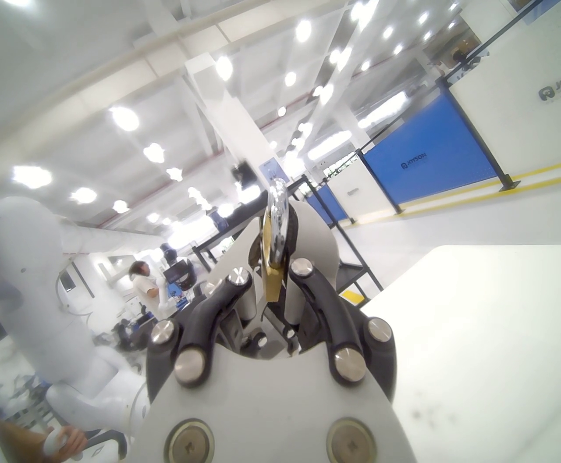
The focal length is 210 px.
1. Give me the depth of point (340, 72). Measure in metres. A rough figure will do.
4.79 metres, roughly.
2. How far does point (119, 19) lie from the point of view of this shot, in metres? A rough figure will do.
Looks like 2.47 metres.
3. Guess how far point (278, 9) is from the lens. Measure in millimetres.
That's 3222 millimetres.
